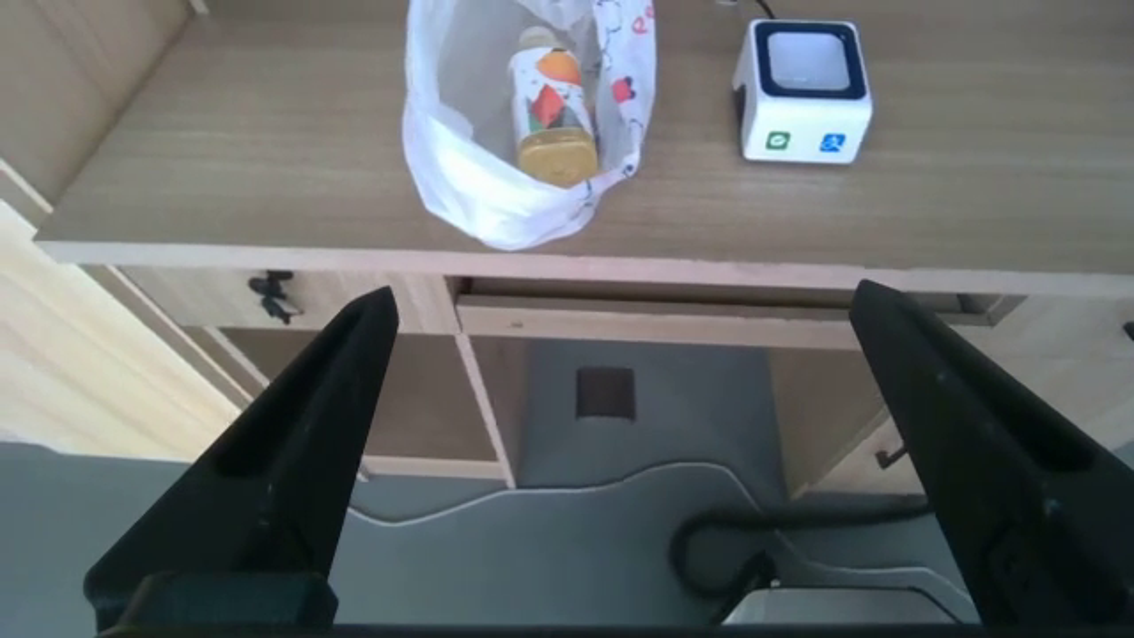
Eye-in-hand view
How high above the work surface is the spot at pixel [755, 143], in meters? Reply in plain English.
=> Measured up from the work surface, the spot at pixel [755, 143] is at 0.022 m.
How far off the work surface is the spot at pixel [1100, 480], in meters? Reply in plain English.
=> The spot at pixel [1100, 480] is 0.278 m above the work surface.
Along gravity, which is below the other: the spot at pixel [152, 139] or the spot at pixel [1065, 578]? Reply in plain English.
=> The one that's lower is the spot at pixel [152, 139].
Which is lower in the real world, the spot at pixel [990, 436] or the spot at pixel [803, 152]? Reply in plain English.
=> The one that's lower is the spot at pixel [803, 152].
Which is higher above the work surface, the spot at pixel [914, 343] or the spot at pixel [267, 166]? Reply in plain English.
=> The one that's higher is the spot at pixel [914, 343].
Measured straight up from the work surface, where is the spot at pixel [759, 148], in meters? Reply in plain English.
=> The spot at pixel [759, 148] is 0.018 m above the work surface.
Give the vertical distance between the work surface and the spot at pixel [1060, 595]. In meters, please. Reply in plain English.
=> Relative to the work surface, the height of the spot at pixel [1060, 595] is 0.273 m.
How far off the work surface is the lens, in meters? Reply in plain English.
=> The lens's height over the work surface is 0.353 m.
